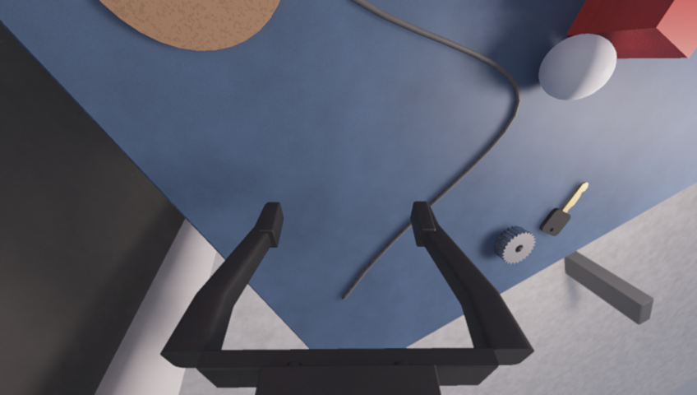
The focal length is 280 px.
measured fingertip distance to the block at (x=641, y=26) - 7.6 inches
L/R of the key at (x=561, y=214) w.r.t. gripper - Right
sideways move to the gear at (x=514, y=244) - Right 6.0 inches
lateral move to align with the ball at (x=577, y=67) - Right 5.5 inches
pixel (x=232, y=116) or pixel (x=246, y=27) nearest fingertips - Pixel (x=232, y=116)
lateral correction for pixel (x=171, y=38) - Left 3.4 inches
